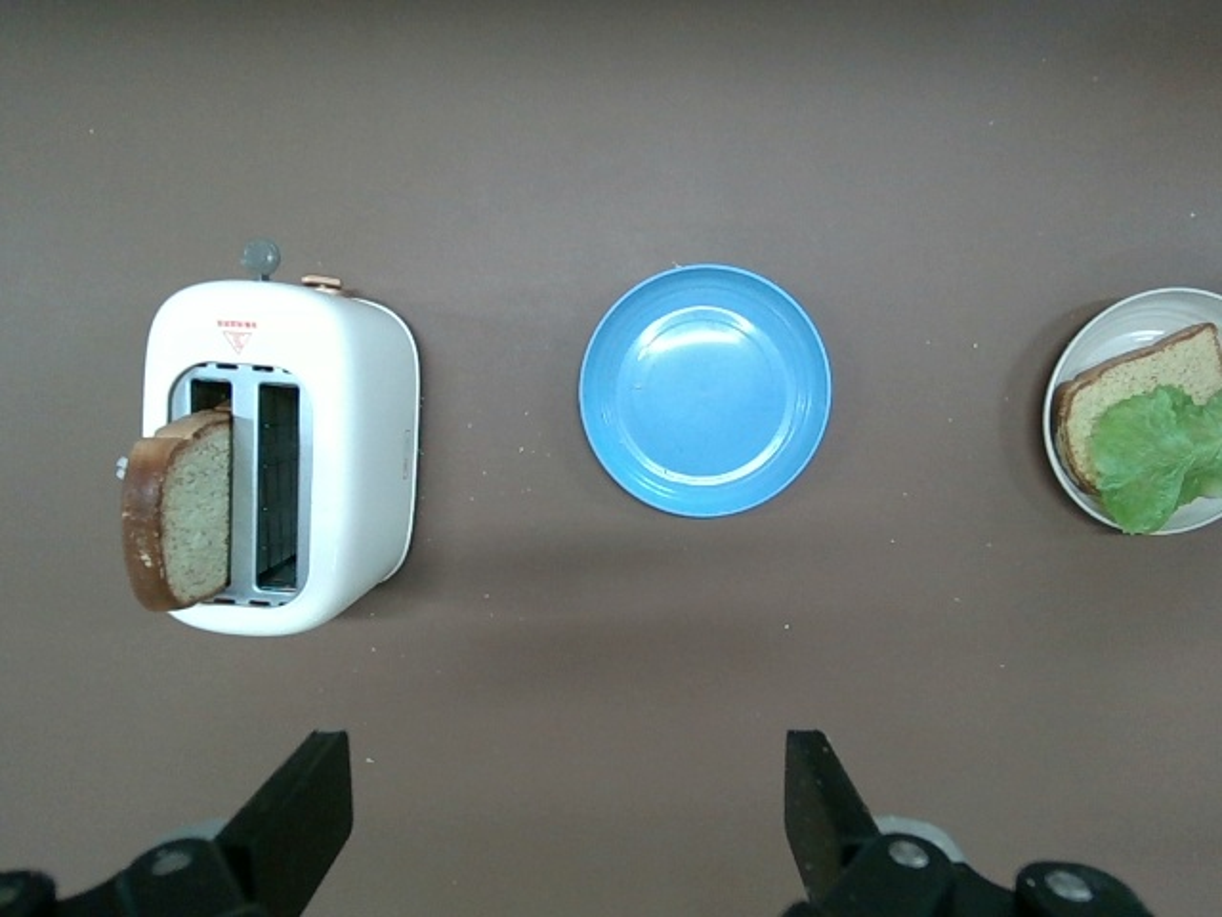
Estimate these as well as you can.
**Question:** After rotating the image 180 degrees, does the toaster appear to the left of the lettuce?
1. no 2. yes
**Answer:** 1

**Question:** If I want a cropped picture showing the toaster without the lettuce, should I cut from the left or right side?
1. right 2. left
**Answer:** 1

